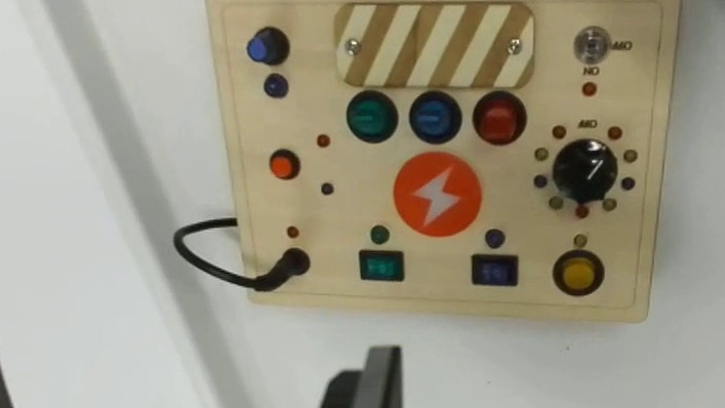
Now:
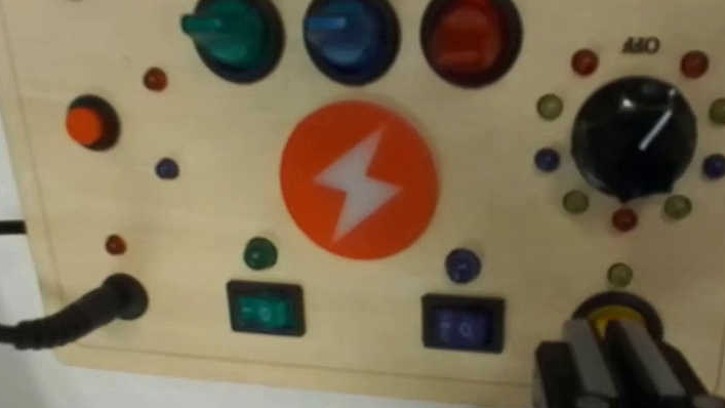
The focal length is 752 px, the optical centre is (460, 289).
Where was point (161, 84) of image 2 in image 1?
[326, 143]
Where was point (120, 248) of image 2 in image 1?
[295, 234]
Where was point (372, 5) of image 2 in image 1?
[447, 103]
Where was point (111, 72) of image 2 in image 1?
[297, 136]
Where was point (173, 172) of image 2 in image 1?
[330, 190]
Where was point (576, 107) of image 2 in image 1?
[555, 154]
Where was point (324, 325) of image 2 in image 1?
[415, 274]
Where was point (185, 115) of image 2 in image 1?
[338, 160]
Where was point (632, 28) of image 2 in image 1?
[583, 115]
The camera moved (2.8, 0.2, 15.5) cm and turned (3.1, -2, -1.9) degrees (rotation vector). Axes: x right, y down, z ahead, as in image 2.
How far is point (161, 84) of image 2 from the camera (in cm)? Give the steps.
Same point in image 1: (326, 143)
Lens distortion: small
With the camera's turn undone = (326, 143) rotated by (-3.1, 2, 1.9) degrees = (358, 182)
Shift in x = 358 − 161 = 197 px
Pixels from centre = 358 − 460 = -102 px
Depth = (focal length × move right − pixels from centre × move ahead) ÷ shift = (752 × 2.8 − (-102) × 15.5) ÷ 197 = (2105.6 − (-1581)) ÷ 197 = 3686.6 ÷ 197 = 18.7 cm
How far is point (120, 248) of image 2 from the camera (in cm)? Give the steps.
Same point in image 1: (295, 234)
Lens distortion: small
With the camera's turn undone = (295, 234) rotated by (-3.1, 2, 1.9) degrees = (324, 270)
Shift in x = 324 − 120 = 204 px
Pixels from centre = 324 − 460 = -136 px
Depth = (focal length × move right − pixels from centre × move ahead) ÷ shift = (752 × 2.8 − (-136) × 15.5) ÷ 204 = (2105.6 − (-2108)) ÷ 204 = 4213.6 ÷ 204 = 20.7 cm
